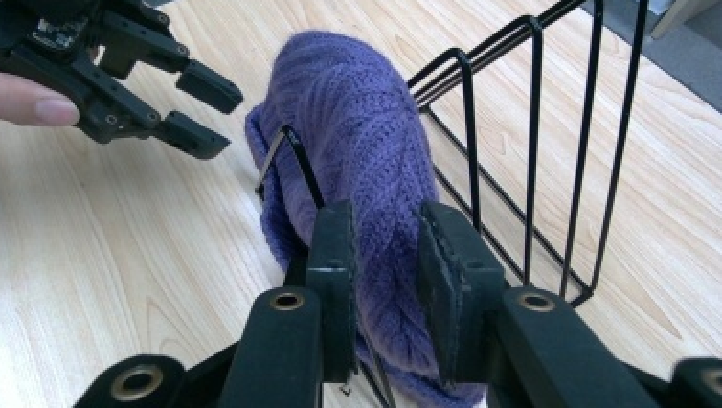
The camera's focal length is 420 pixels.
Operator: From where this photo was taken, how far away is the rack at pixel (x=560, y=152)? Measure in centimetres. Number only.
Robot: 33.9
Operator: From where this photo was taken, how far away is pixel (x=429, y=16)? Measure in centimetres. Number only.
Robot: 41.1
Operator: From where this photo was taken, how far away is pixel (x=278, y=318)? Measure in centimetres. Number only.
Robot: 6.5
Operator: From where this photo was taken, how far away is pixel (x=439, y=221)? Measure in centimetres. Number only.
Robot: 9.2
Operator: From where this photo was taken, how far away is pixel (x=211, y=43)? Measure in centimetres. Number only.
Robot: 38.7
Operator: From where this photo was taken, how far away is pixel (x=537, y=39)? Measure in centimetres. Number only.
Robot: 14.8
